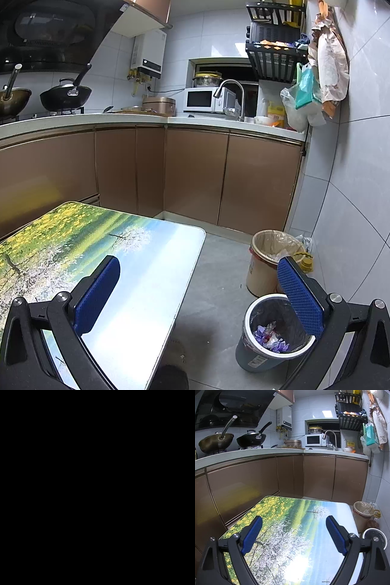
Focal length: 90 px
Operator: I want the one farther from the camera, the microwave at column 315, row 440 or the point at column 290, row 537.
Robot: the microwave at column 315, row 440
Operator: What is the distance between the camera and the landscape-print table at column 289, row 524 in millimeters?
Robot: approx. 392 mm
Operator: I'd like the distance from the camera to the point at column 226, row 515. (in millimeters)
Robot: approx. 415 mm
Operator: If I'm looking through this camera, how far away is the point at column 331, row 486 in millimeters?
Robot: approx. 1188 mm
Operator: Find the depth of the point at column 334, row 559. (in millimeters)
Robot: approx. 209 mm
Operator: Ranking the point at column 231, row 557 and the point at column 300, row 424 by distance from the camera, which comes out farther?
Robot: the point at column 300, row 424
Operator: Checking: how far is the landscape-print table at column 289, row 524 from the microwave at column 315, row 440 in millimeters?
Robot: approx. 1626 mm
